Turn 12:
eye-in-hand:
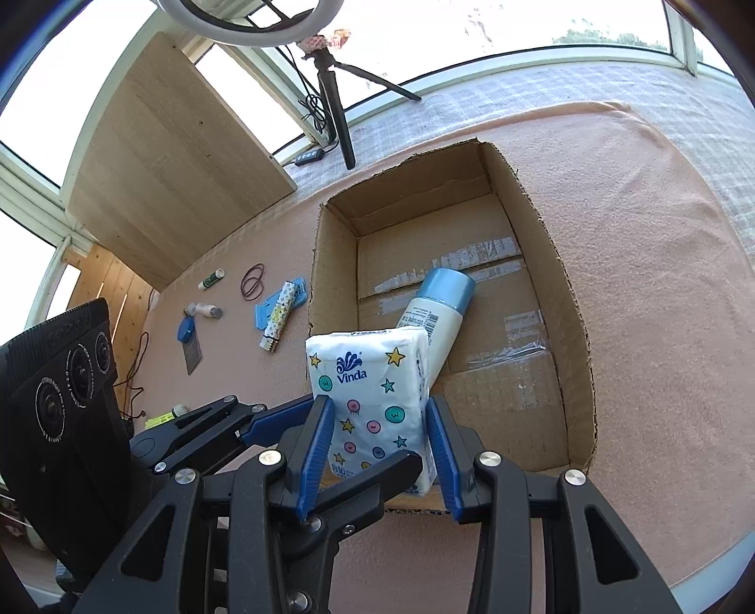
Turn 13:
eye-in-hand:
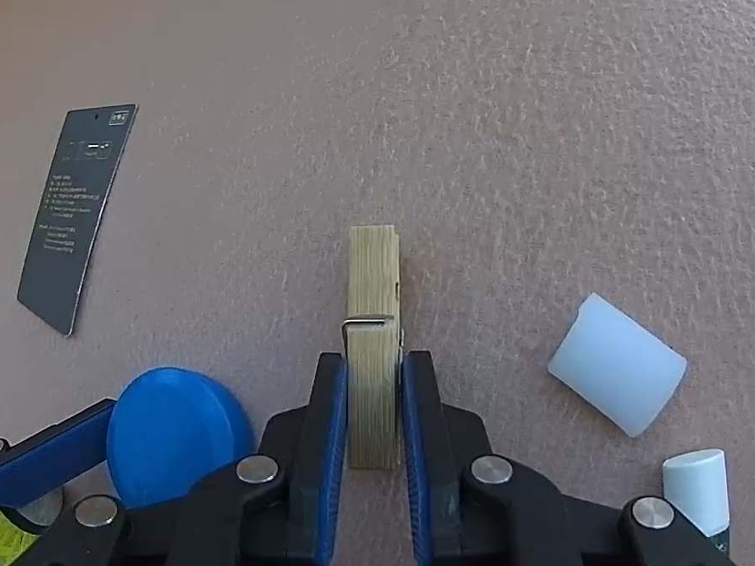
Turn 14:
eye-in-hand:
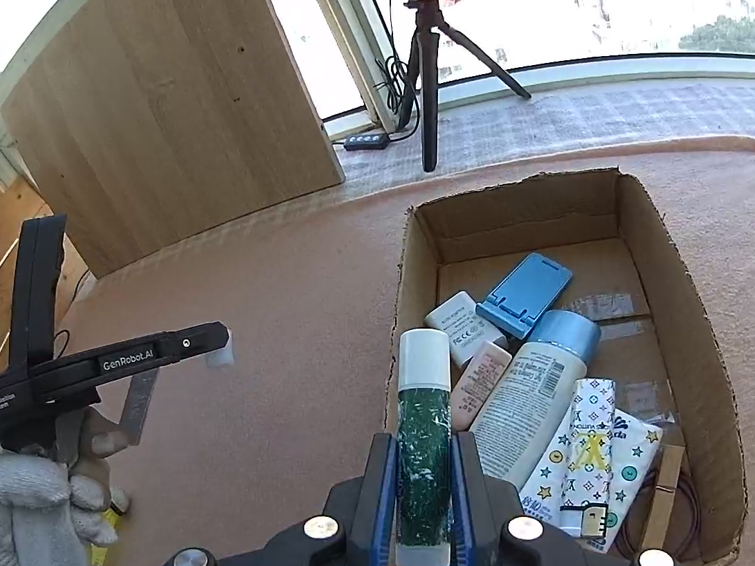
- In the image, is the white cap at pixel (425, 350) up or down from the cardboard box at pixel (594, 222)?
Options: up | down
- down
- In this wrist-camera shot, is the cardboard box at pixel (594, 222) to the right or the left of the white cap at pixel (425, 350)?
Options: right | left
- right
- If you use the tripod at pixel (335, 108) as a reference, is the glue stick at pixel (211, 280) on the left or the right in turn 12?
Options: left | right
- left
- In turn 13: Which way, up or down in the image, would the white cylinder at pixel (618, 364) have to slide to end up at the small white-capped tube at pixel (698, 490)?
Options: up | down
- down
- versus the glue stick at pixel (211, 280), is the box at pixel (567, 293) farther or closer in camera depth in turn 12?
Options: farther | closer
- closer
